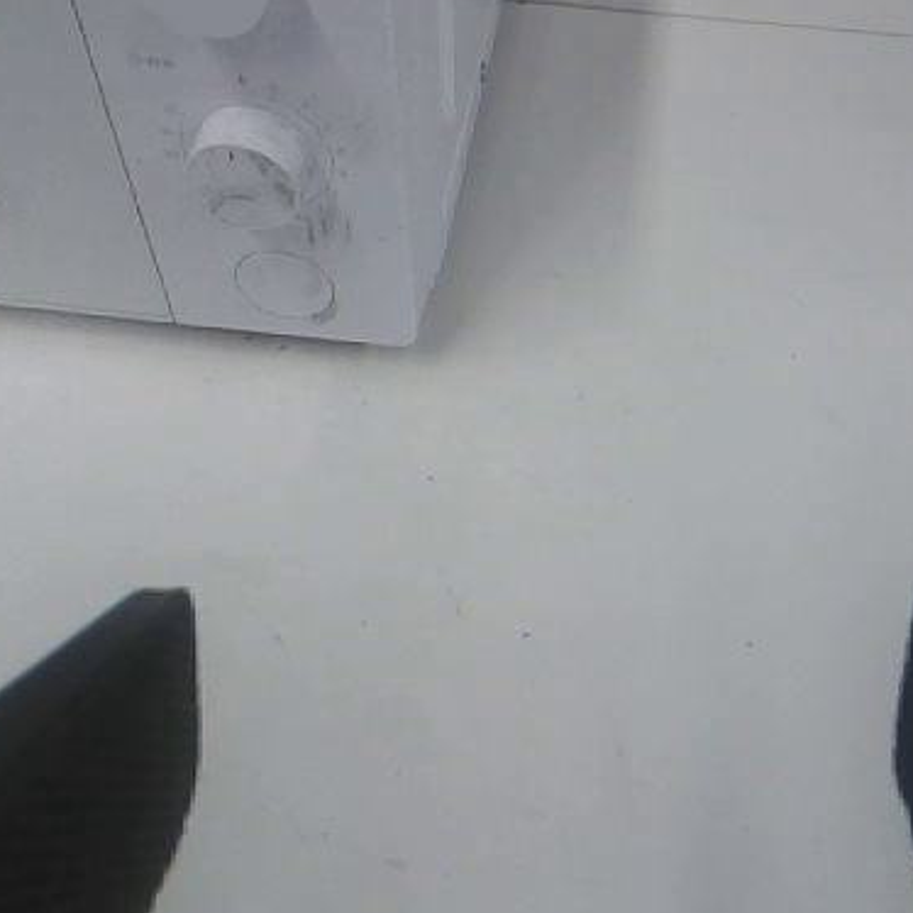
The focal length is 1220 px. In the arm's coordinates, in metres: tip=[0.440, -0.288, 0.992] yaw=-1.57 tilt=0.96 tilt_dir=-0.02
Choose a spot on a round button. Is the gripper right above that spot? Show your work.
Round button: at (281, 281)
Where the gripper would land: below the picture
Offset right in the picture ≈ -0.083 m
Offset up in the picture ≈ 0.227 m
Picture right, in the arm's axes = (cos(yaw), sin(yaw)) = (cos(-1.57), sin(-1.57)) = (0.001, -1.000)
Picture up, in the arm's axes = (-sin(yaw), cos(yaw)) = (1.000, 0.001)
Move = offset right · picture right + offset up · picture up = -0.083 · (0.001, -1.000) + 0.227 · (1.000, 0.001) = (0.227, 0.083) m
Target = tip + move = (0.440, -0.288) + (0.227, 0.083) = (0.667, -0.205) m
Distance to move = √(0.227² + 0.083²) = 0.242 m
Lined up (within 0.02 m)? 0.242 ≥ 0.02, so no
